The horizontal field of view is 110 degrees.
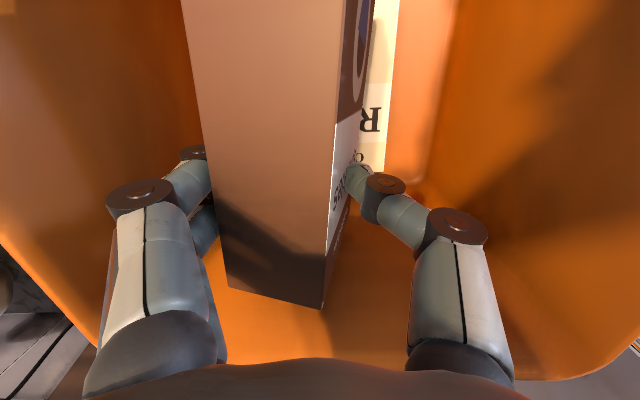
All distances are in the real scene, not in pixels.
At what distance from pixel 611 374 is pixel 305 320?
1.420 ft

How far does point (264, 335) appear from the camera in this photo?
128mm

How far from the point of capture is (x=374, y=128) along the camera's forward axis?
215 mm

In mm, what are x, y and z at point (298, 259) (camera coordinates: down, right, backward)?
(25, -9, -95)

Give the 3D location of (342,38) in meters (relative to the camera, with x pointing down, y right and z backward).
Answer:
(-0.043, 0.006, -0.060)

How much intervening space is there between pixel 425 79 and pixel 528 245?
185 mm

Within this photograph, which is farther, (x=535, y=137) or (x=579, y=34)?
(x=535, y=137)

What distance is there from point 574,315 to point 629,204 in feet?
0.189

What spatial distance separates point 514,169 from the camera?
143 millimetres

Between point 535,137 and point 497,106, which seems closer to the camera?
point 535,137

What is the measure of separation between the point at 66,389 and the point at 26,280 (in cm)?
27.4

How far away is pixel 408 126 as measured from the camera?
10.23 inches

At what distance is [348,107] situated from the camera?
0.292ft

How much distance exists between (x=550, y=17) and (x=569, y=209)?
10.1 centimetres

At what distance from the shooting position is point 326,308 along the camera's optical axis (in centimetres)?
14.1

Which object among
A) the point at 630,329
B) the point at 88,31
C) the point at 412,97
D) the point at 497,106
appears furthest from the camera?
the point at 412,97

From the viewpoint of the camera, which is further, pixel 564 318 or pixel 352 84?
pixel 564 318

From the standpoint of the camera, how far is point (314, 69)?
64 millimetres

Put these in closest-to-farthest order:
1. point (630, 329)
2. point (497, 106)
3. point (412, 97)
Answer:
point (630, 329), point (497, 106), point (412, 97)

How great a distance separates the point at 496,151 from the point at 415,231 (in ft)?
0.404

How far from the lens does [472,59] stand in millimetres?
185

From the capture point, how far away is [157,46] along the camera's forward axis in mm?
151

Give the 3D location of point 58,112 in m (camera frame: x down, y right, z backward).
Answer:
(-0.037, -0.112, -0.096)
